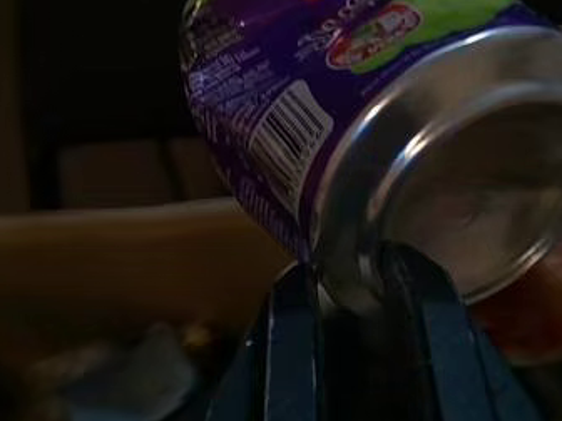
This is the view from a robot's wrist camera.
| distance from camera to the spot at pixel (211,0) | 144 millimeters |
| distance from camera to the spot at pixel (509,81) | 101 millimeters |
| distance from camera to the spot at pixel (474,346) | 82 millimeters |
